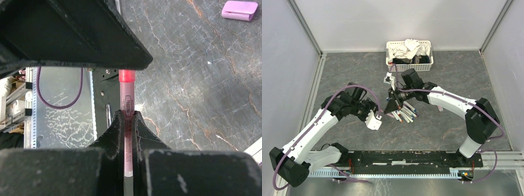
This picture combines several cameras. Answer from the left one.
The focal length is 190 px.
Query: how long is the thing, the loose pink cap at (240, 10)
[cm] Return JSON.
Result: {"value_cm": 4.1}
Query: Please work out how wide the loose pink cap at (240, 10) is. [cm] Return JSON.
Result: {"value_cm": 2.3}
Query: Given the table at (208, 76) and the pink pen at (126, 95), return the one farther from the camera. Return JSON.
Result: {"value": "table"}
